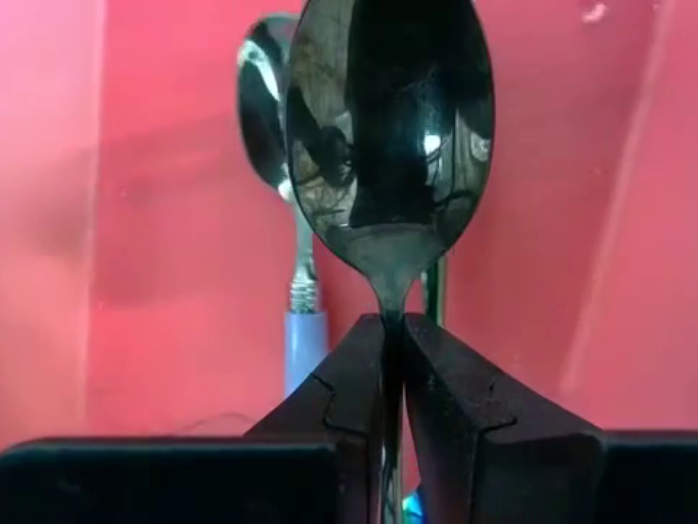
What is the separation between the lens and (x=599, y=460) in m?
0.036

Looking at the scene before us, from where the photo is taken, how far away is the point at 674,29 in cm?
11.6

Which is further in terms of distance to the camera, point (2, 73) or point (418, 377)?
point (2, 73)

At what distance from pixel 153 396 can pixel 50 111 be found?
0.386 ft

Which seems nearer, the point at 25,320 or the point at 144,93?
the point at 144,93

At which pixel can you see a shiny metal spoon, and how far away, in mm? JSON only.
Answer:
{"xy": [388, 118], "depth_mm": 92}

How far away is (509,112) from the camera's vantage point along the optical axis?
13.0 centimetres

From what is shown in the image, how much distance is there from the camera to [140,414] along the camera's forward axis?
186 mm

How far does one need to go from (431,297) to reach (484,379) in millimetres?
71

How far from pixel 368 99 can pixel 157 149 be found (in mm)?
106

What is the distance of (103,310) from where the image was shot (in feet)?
0.607

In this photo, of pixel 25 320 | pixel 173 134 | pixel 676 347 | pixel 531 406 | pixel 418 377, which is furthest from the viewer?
pixel 25 320

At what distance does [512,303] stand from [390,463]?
64 mm

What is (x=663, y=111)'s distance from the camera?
0.392ft

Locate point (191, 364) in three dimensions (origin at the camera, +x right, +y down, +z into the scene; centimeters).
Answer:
(-5.8, 3.8, 17.6)

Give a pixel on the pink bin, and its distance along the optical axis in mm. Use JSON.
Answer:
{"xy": [12, 219], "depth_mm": 197}

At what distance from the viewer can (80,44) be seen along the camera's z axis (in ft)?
0.578

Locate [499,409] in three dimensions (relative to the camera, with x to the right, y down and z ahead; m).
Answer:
(0.020, 0.020, 0.063)

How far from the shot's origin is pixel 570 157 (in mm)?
127
